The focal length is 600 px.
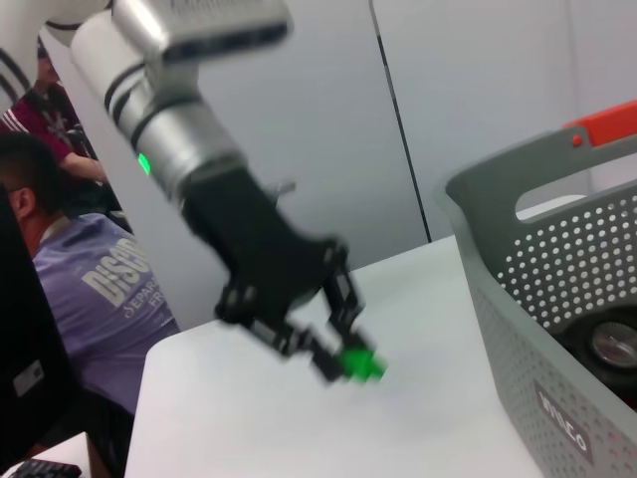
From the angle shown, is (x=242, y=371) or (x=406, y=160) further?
(x=406, y=160)

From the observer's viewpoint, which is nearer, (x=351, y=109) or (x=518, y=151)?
(x=518, y=151)

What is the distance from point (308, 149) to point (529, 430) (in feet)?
1.59

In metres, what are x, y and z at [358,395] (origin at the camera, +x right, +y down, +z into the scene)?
(0.032, 0.142, 0.559)

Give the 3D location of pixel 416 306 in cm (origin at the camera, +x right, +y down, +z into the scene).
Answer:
(10.1, 6.9, 66.1)

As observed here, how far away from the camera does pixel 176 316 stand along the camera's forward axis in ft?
2.82

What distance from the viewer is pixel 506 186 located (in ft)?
1.52

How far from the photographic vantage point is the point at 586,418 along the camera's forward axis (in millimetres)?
293

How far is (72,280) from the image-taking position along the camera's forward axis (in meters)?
1.19

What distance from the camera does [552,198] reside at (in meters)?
0.82

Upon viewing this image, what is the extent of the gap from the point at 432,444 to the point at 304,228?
1.378 feet

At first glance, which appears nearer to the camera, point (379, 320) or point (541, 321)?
point (541, 321)

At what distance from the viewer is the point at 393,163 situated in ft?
2.67

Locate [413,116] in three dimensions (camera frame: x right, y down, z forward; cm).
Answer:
(11.6, -16.6, 78.8)

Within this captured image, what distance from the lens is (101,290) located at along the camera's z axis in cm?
119.3

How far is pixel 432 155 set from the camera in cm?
81.4

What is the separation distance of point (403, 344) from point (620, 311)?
0.20 metres

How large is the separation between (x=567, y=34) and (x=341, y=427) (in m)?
0.55

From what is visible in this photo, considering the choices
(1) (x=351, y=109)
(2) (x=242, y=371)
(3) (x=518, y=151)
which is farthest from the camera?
(1) (x=351, y=109)

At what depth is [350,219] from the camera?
0.84 m

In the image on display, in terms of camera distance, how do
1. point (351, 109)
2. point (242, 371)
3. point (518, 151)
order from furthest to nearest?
point (351, 109) → point (242, 371) → point (518, 151)

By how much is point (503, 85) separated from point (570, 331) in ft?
1.36

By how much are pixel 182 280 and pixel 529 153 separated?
1.742 feet
